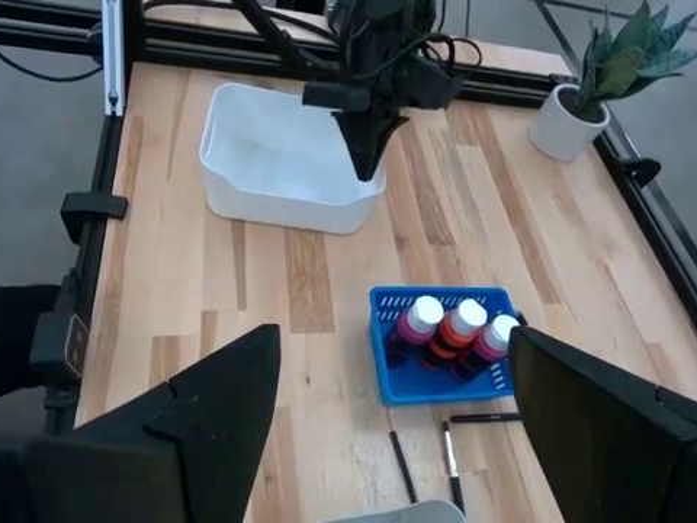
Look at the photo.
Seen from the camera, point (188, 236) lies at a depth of 514 millimetres.
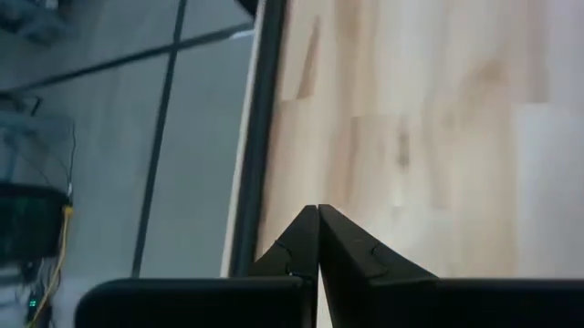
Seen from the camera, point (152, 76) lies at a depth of 1961 millimetres.
